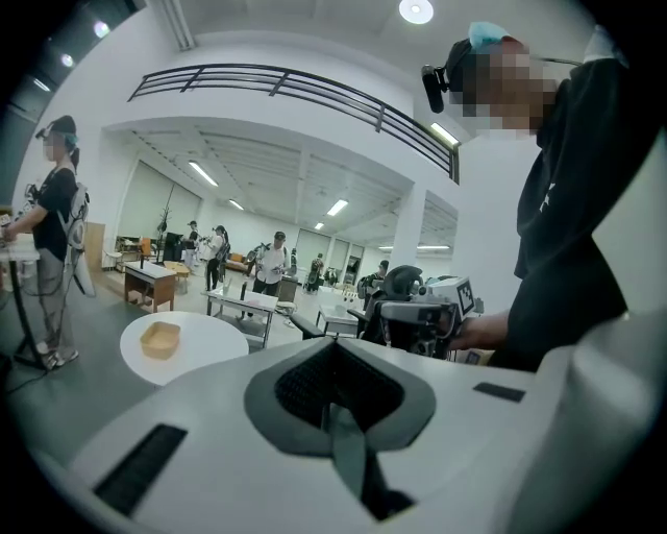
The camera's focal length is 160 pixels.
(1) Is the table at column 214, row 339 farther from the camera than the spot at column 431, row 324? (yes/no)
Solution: yes
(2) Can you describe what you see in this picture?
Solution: Several people, some wearing caps, are standing at tables in a large white room with a black-railed balcony above and ceiling lights.
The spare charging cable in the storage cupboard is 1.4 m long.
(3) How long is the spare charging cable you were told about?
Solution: 1.4 m long
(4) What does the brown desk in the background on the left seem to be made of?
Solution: It seems to be made of wood.
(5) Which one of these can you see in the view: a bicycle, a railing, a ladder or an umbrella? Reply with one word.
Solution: Railing
